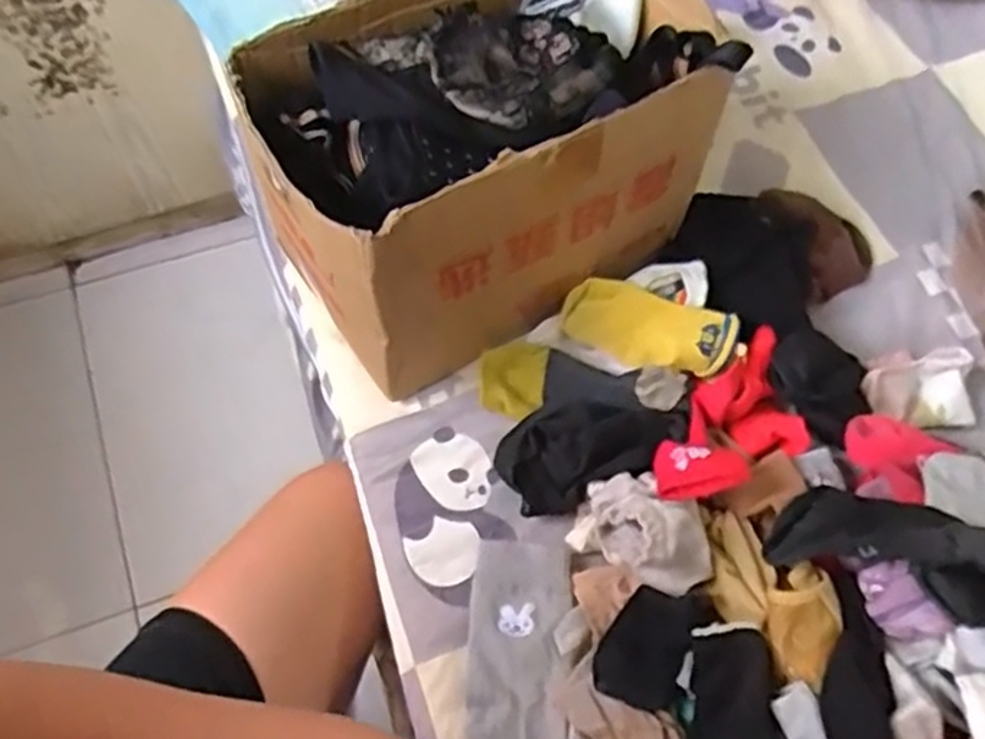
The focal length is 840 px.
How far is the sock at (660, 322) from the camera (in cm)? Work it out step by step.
Edges: (563, 303), (731, 357)
Actual size ≈ 14.0 cm
Size in the image = √((731 − 563)² + (357 − 303)²) = 176 px
Distance from the camera = focal length × actual size / size in the image = 840 × 14.0 / 176 = 66.8 cm
